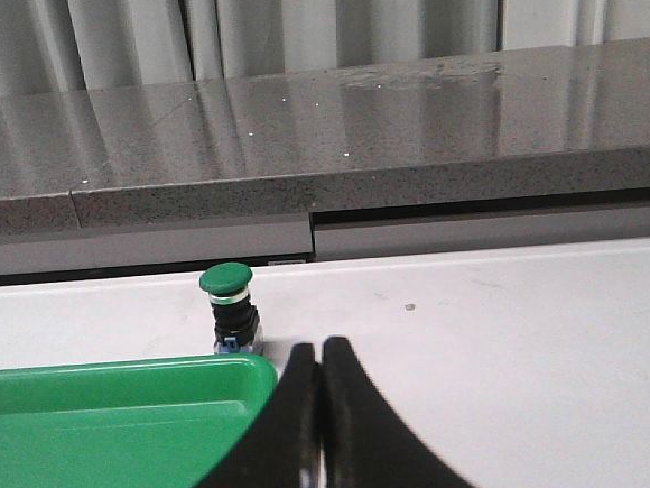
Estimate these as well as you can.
Along the viewing direction, how far away is the spot at pixel (271, 154)?
=> 23.3 in
is the spot at pixel (353, 288) nearer to camera compared to the spot at pixel (359, 8)
Yes or no?
=> yes
in the picture how much farther away the spot at pixel (634, 1) is than the spot at pixel (421, 241)
=> 17.8 in
The spot at pixel (139, 277): more than 50 in from the lens or not? Yes or no?
=> no
What's the distance to the spot at pixel (48, 0) from the camera position?
=> 42.5 in
